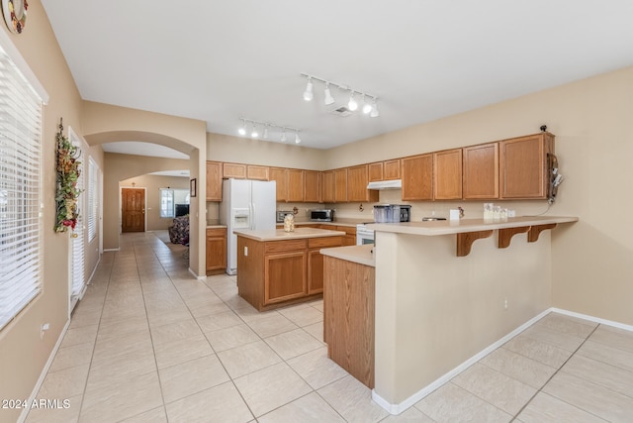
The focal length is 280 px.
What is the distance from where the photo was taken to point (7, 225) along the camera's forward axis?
5.12 feet

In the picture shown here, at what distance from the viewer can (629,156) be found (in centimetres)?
289

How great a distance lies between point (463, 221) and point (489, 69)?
1787 millimetres

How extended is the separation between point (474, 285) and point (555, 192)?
206 centimetres

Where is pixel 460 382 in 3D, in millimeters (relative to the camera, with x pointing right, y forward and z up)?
(1057, 2055, -1257)

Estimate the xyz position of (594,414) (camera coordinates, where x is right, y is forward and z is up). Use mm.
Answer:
(1744, 1752, -1270)

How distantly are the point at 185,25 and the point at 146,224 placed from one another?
12.3 m

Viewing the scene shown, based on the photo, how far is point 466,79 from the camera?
320cm

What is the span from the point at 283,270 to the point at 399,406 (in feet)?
6.65

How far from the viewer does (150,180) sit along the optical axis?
40.9ft

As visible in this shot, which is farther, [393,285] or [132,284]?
[132,284]

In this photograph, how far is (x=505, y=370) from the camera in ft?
7.23

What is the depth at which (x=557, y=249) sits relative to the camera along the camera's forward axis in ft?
11.3

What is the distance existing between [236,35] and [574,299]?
4628 mm

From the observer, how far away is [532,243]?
3133 mm

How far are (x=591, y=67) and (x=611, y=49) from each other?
357 millimetres

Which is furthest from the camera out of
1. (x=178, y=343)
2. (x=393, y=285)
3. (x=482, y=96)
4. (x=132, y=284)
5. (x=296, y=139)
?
(x=296, y=139)

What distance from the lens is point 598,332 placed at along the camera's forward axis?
9.49ft

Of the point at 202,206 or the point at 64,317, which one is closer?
the point at 64,317

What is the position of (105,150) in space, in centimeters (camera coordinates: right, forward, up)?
(-559, 740, 162)

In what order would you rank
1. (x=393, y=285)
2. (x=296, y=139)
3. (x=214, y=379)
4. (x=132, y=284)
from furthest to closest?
1. (x=296, y=139)
2. (x=132, y=284)
3. (x=214, y=379)
4. (x=393, y=285)

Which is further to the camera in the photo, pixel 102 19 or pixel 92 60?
pixel 92 60

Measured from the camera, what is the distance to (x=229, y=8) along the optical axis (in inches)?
82.6
